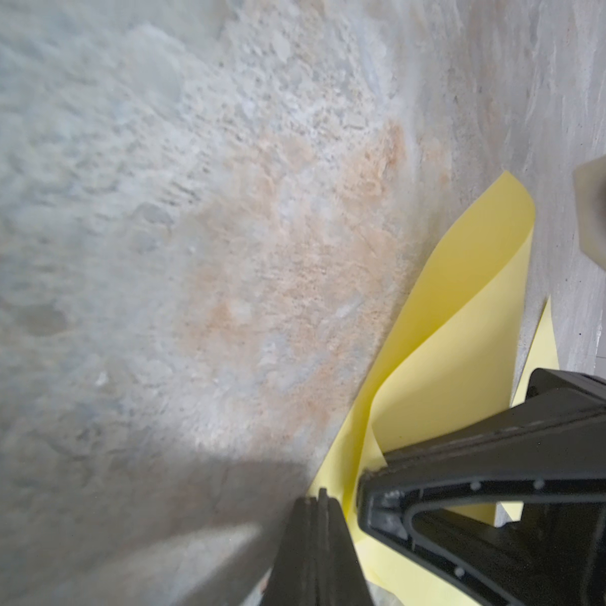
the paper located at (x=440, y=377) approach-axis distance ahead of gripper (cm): 3.3
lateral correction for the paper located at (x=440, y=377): right
